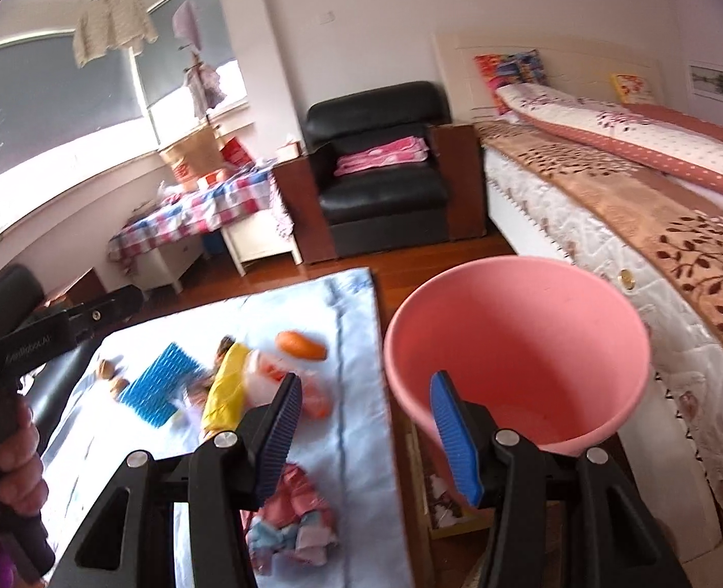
Estimate depth: pixel (541, 308). Reply in plain English.
Answer: Relative to the camera, pixel (541, 308) sits at a depth of 12.2 in.
What is the distance between the camera and pixel (336, 543)? Reply in plain English.
Answer: The distance from the camera to pixel (336, 543) is 5.9 in.
am i right that pixel (501, 483) is further from camera than pixel (575, 204)
Answer: no
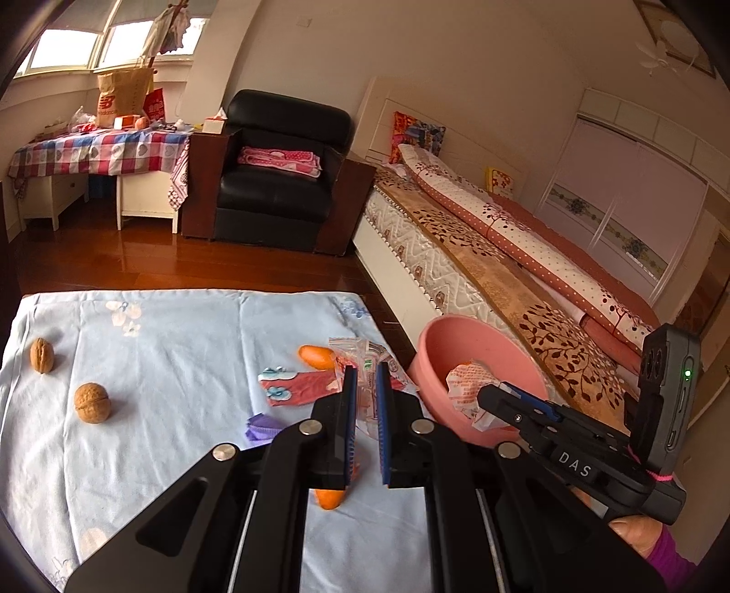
Estimate depth: pixel (278, 144). Reply in plain English.
Answer: Relative to the camera, pixel (278, 144) sits at a depth of 56.4 in.
What is the distance between the camera and pixel (464, 96)? Reply in plain English.
Answer: The distance from the camera to pixel (464, 96) is 67.1 in.
am i right that pixel (268, 227) is further from camera than pixel (453, 161)
Answer: no
